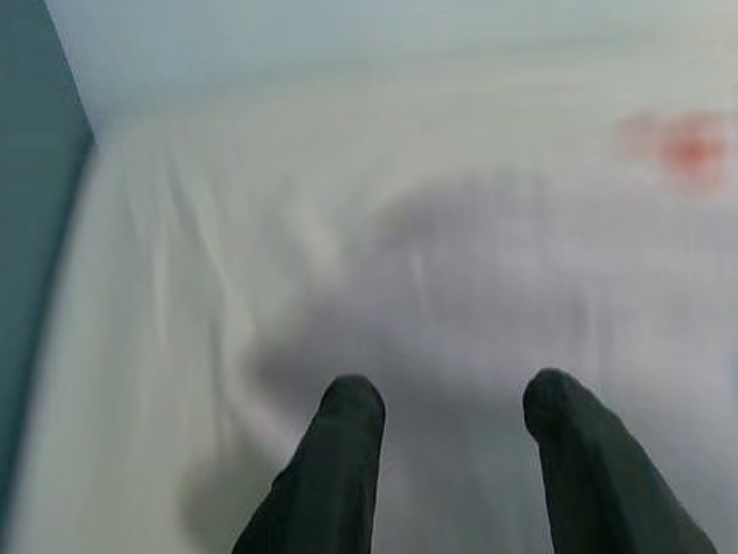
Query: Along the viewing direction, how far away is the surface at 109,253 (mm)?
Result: 554 millimetres
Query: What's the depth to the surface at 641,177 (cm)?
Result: 24.3 centimetres
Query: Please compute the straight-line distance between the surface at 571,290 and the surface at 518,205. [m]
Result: 0.053 metres
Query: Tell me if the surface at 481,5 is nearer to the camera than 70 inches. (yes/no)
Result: yes
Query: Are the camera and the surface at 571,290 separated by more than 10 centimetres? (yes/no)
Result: yes
